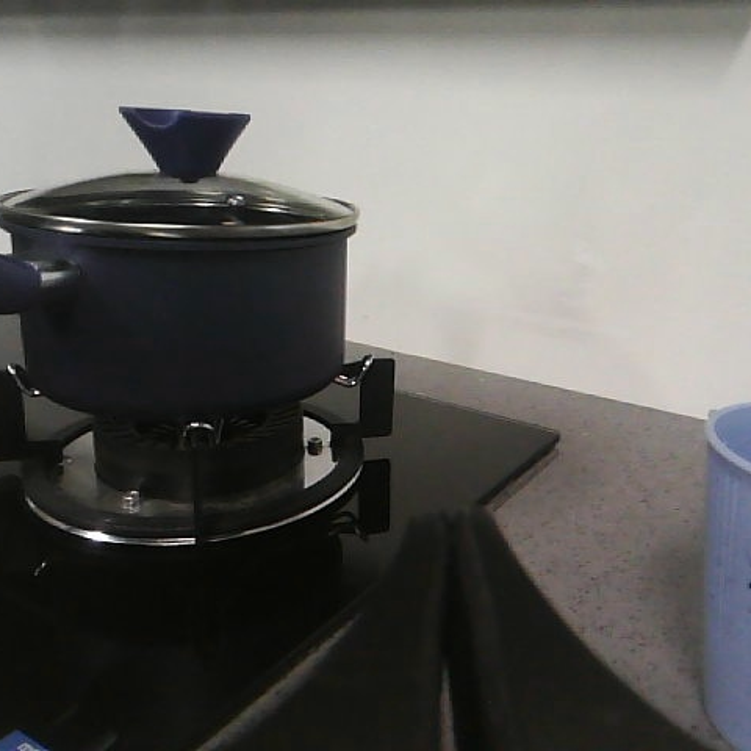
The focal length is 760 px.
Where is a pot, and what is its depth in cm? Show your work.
Location: (177, 290)
Opposite edges: (141, 418), (163, 109)
Size in the image = sqrt((163 - 141)^2 + (418 - 109)^2) = 310 px
Real size: about 14.5 cm
Distance from the camera = focal length * real size / size in the image = 760 * 14.5 / 310 = 35.5 cm
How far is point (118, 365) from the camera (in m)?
0.335
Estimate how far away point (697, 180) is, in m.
0.532
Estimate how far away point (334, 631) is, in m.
0.300
